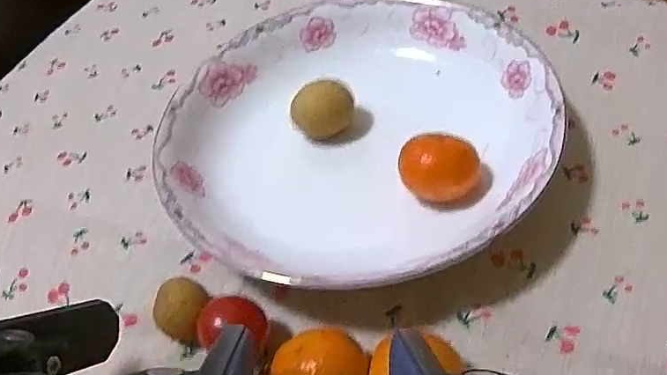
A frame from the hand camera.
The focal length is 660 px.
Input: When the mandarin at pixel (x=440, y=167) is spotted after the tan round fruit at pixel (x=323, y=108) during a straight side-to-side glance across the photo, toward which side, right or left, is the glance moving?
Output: right
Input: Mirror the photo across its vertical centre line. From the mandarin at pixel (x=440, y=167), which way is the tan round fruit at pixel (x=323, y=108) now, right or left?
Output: right
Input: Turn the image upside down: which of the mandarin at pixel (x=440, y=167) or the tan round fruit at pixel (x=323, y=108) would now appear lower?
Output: the tan round fruit
